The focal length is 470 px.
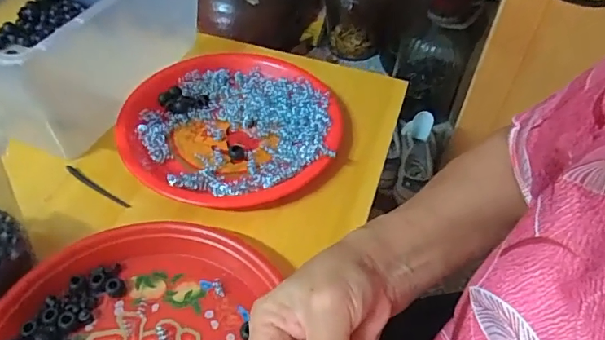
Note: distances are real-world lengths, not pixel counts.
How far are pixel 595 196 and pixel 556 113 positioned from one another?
10.0cm

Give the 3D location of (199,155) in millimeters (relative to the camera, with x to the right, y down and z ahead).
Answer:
(-106, -15, 482)

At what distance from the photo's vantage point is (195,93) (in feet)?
1.788

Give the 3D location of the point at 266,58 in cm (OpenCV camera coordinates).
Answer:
(-4.5, -13.9, 58.6)

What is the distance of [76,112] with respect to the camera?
49.4 centimetres

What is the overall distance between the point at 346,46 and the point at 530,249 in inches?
49.66

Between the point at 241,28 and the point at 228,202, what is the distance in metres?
0.919

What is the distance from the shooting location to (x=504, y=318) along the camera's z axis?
0.230m

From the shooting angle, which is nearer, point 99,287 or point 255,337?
point 255,337

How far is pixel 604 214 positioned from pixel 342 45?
127.4 cm

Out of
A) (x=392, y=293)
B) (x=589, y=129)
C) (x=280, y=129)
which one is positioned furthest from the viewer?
(x=280, y=129)

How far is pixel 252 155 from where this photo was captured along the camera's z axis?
489 mm

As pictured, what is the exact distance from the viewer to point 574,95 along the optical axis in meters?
0.294

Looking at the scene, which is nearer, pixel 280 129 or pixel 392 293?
pixel 392 293

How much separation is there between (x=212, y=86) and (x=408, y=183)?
1.863 ft

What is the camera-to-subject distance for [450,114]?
3.965 ft

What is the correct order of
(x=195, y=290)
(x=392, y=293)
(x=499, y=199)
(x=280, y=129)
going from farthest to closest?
(x=280, y=129) → (x=195, y=290) → (x=499, y=199) → (x=392, y=293)

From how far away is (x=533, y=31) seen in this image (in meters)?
0.682

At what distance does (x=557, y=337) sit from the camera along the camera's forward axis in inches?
8.36

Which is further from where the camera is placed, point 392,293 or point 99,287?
point 99,287

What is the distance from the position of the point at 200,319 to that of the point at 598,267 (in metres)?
0.277

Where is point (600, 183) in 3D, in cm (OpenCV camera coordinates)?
(13.8, 0.6, 22.2)

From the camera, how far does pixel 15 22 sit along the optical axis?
64.3 centimetres
